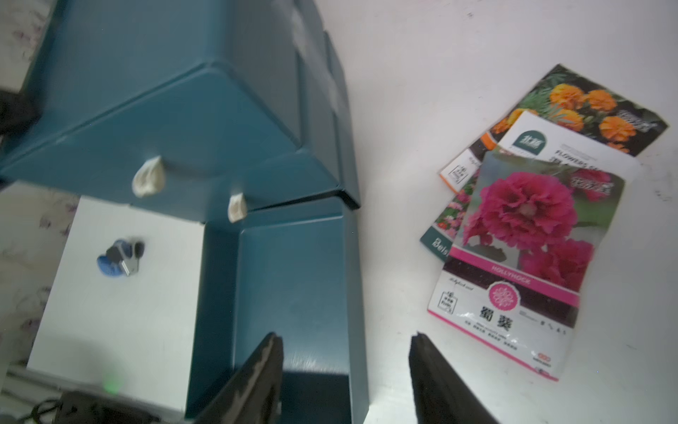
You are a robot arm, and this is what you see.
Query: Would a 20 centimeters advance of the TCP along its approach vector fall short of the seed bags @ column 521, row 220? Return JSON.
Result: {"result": false}
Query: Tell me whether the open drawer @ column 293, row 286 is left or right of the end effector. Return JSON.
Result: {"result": "left"}
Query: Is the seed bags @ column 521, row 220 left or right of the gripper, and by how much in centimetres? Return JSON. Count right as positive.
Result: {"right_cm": 17.6}
